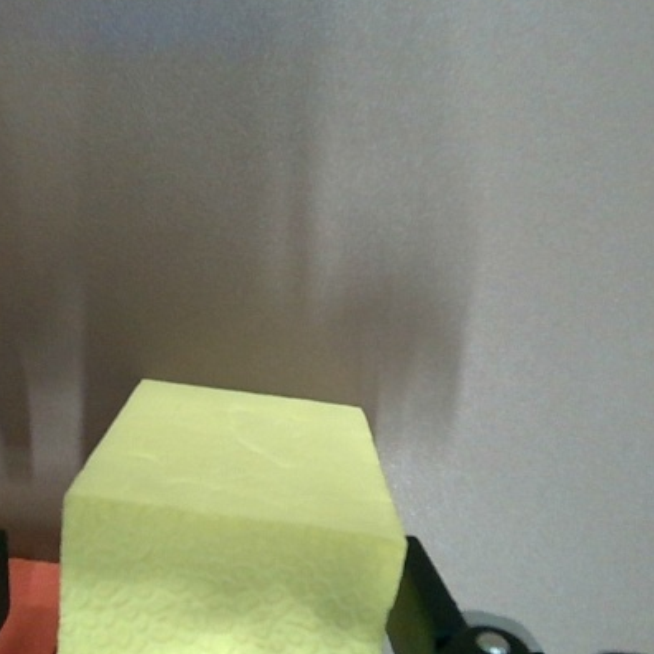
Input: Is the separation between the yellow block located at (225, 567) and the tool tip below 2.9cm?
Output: No.
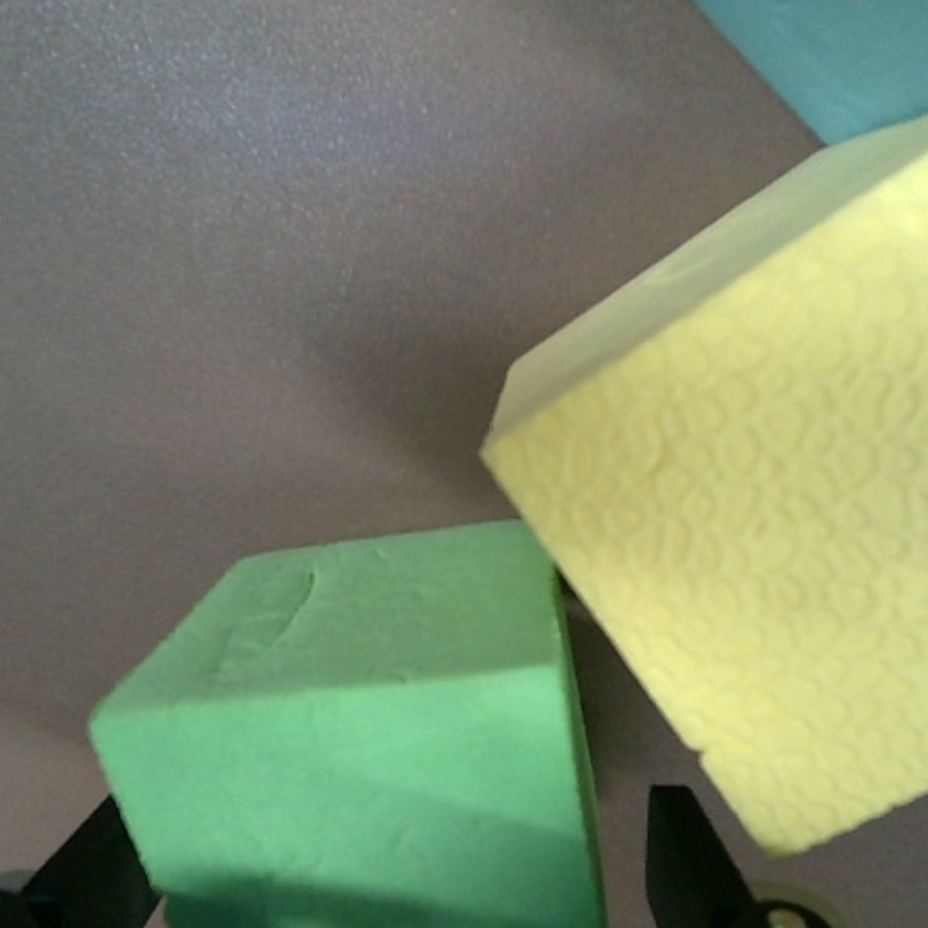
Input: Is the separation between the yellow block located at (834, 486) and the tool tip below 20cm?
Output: Yes.
